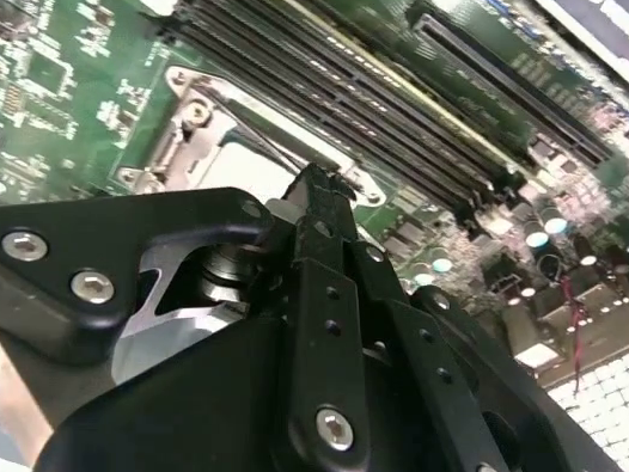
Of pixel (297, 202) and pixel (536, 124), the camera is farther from pixel (536, 124).
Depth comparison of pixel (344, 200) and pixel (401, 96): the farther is pixel (401, 96).
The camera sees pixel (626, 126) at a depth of 17.8 cm.
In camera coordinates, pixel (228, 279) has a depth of 10.8 cm.
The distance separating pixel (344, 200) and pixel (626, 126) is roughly 11.3 cm.
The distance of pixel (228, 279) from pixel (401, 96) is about 10.3 cm.
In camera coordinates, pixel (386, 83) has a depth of 17.1 cm.
